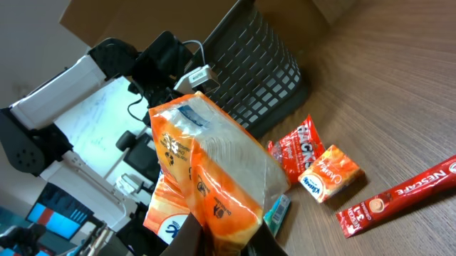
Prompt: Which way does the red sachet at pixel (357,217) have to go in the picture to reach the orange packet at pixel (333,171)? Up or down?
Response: Up.

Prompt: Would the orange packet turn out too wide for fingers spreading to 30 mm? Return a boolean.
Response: True

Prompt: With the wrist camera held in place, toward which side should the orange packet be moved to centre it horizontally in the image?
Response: Left.

